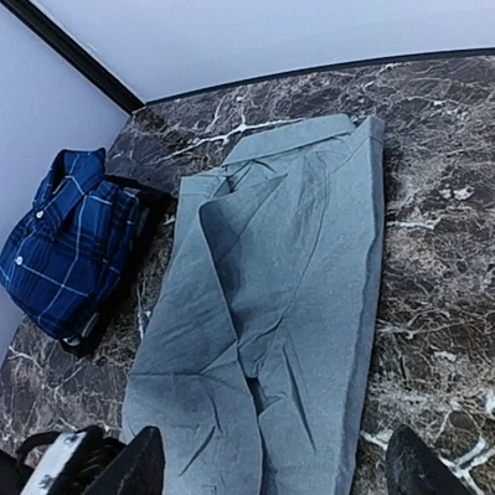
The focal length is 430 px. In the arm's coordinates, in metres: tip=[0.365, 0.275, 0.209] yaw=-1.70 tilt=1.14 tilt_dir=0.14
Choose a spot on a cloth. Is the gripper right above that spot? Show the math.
Cloth: pixel (248, 376)
Going straight down, the gripper lands at: (435, 466)
Error right in the image ≈ -0.136 m
Error up in the image ≈ 0.085 m
Image right, in the arm's axes = (cos(yaw), sin(yaw)) = (cos(-1.70), sin(-1.70)) = (-0.129, -0.992)
Image up, in the arm's axes = (-sin(yaw), cos(yaw)) = (0.992, -0.129)
Move = error right × image right + error up × image up = -0.136 × (-0.129, -0.992) + 0.085 × (0.992, -0.129) = (0.102, 0.124) m
Target = tip + move = (0.365, 0.275) + (0.102, 0.124) = (0.467, 0.399) m
Distance to move = √(0.102² + 0.124²) = 0.161 m
Lined up (within 0.02 m)? 0.161 ≥ 0.02, so no
